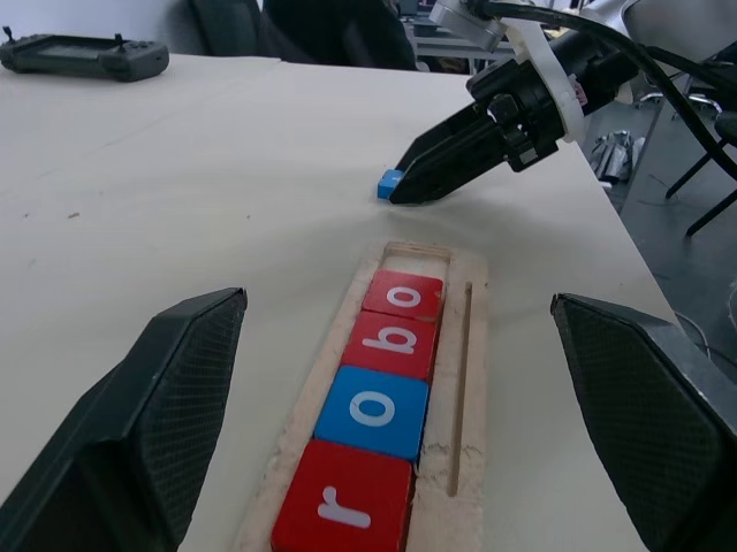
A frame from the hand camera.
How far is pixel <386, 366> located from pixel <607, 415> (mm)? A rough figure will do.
About 104 mm.

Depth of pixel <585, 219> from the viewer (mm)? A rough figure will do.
Close to 316 mm.

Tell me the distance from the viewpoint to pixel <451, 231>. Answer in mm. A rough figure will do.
It's 290 mm away.

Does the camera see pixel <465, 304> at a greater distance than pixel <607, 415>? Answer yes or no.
yes

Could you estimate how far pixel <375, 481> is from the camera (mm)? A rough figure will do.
Estimated at 137 mm.

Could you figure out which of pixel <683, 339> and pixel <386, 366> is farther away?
Pixel <386, 366> is farther.

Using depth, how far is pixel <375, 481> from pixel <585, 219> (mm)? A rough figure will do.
approx 255 mm

